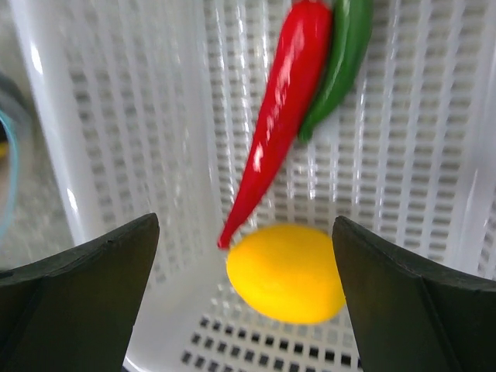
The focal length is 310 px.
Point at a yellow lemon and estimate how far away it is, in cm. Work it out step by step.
Location: (281, 267)
Endpoints: (272, 225), (294, 322)
Span in the image = √((294 - 272)² + (322 - 225)²) = 99 px
Real span ≈ 6.3 cm
Depth = focal length × real span / span in the image = 310 × 6.3 / 99 = 19.7 cm
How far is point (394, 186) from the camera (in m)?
0.20
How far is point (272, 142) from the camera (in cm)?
19.8
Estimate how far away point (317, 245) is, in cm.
19.5
